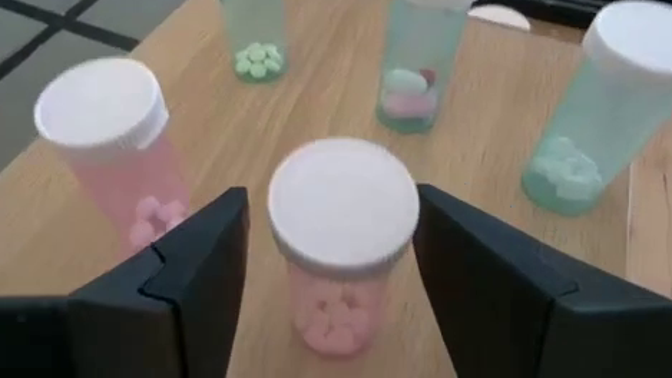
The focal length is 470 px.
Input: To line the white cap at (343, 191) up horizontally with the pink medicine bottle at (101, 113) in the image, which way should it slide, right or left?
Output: left
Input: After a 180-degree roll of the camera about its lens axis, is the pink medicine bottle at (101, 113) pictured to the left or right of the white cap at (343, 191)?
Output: right
